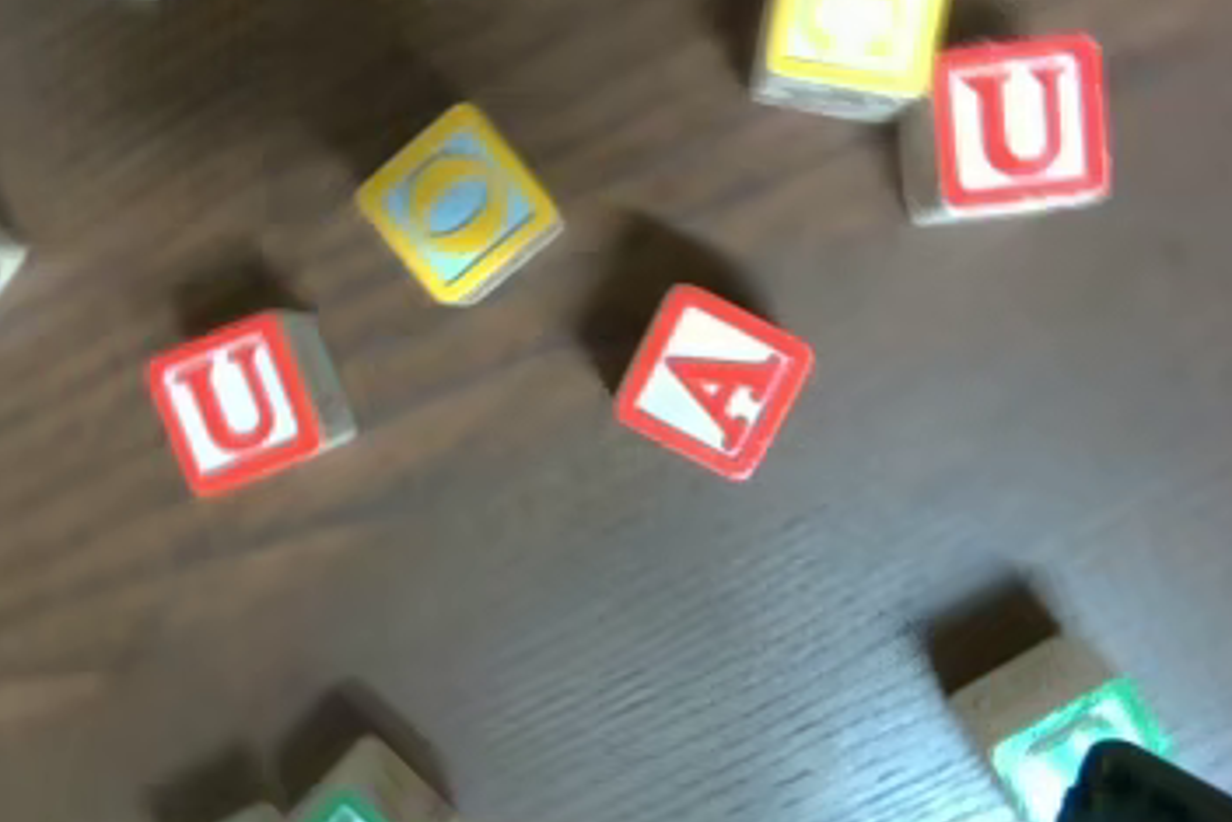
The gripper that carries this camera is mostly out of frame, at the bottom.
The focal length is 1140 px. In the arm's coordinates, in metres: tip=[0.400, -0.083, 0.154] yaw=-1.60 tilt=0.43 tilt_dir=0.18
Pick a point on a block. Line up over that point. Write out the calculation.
Block: pixel (715, 379)
Going straight down, the gripper lands at: (559, 533)
Gap right in the image ~ 0.032 m
Gap up in the image ~ 0.036 m
Image right, in the arm's axes = (cos(yaw), sin(yaw)) = (cos(-1.60), sin(-1.60)) = (-0.029, -1.000)
Image up, in the arm's axes = (-sin(yaw), cos(yaw)) = (1.000, -0.029)
Move = gap right * image right + gap up * image up = 0.032 * (-0.029, -1.000) + 0.036 * (1.000, -0.029) = (0.035, -0.033) m
Target = tip + move = (0.400, -0.083) + (0.035, -0.033) = (0.435, -0.116) m
Length of the move = sqrt(0.035**2 + (-0.033)**2) = 0.048 m
Lined up already (within 0.02 m)? 0.048 >= 0.02, so no
